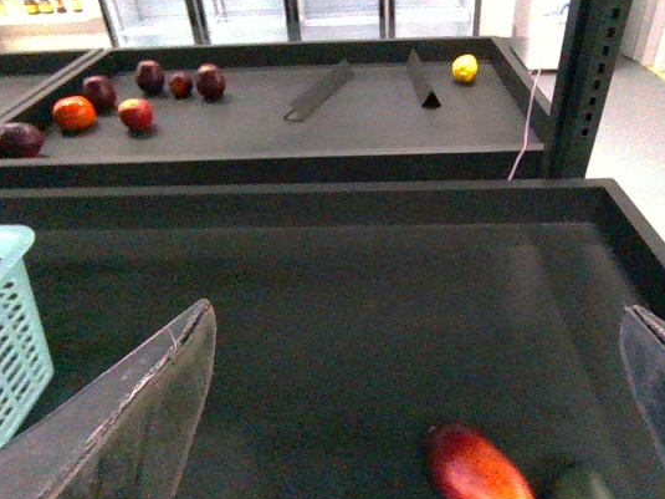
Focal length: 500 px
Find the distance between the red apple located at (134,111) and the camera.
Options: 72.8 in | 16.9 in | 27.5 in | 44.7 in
44.7 in
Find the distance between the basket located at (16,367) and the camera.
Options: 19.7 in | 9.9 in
19.7 in
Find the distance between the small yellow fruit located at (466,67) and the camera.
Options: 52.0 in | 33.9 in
52.0 in
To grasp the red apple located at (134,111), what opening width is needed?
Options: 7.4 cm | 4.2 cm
7.4 cm
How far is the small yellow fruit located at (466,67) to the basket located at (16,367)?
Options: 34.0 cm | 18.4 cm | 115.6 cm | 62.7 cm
115.6 cm
